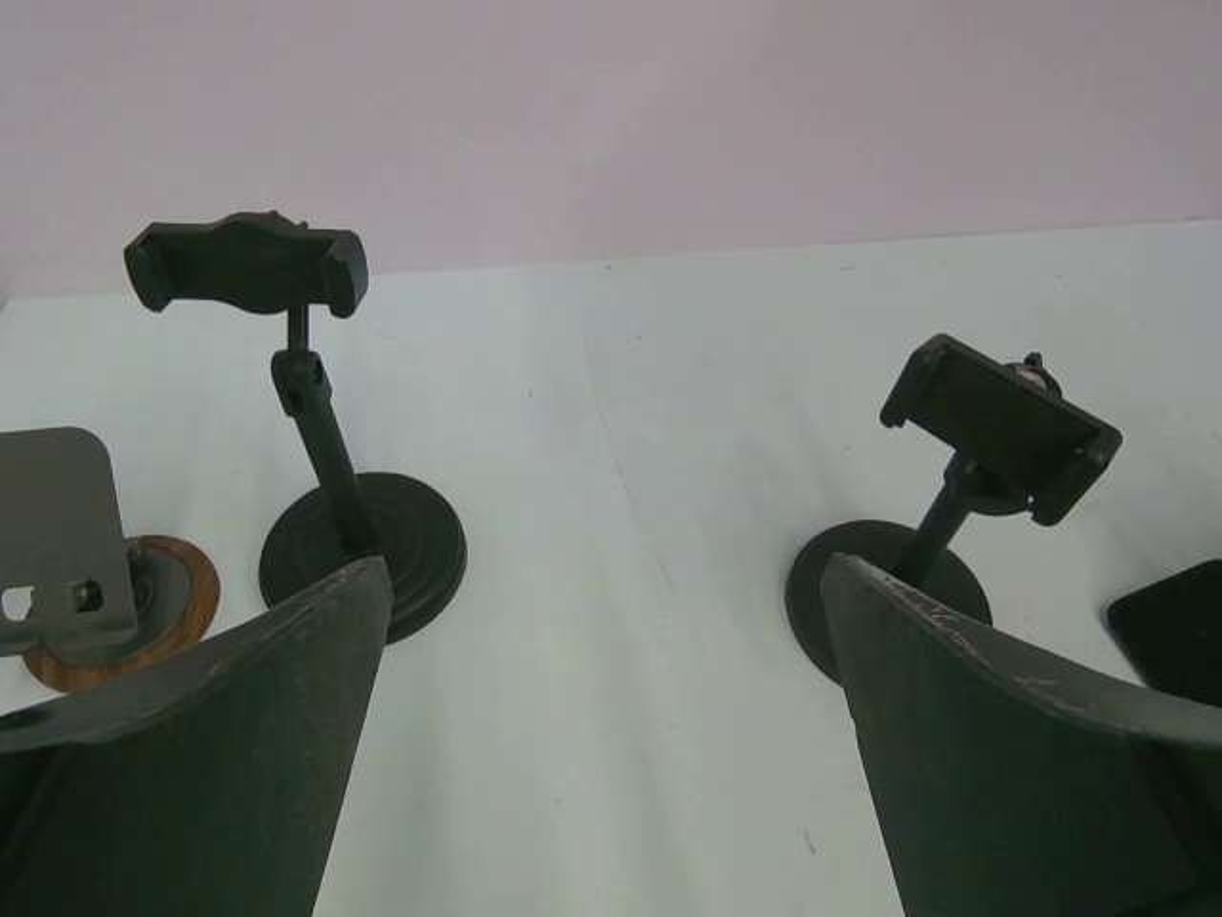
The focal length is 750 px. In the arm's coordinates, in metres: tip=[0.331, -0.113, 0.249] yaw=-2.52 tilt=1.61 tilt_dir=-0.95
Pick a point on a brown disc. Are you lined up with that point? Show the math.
Brown disc: pixel (62, 677)
Where the gripper would land if lowered straight down: (590, 865)
Gap right in the image ≈ -0.266 m
Gap up in the image ≈ 0.081 m
Image right, in the arm's axes = (cos(yaw), sin(yaw)) = (cos(-2.52), sin(-2.52)) = (-0.813, -0.582)
Image up, in the arm's axes = (-sin(yaw), cos(yaw)) = (0.582, -0.813)
Move = gap right × image right + gap up × image up = -0.266 × (-0.813, -0.582) + 0.081 × (0.582, -0.813) = (0.263, 0.089) m
New position = tip + move = (0.331, -0.113) + (0.263, 0.089) = (0.594, -0.024) m
Length of the move = √(0.263² + 0.089²) = 0.278 m
Lined up (within 0.02 m)? 0.278 ≥ 0.02, so no
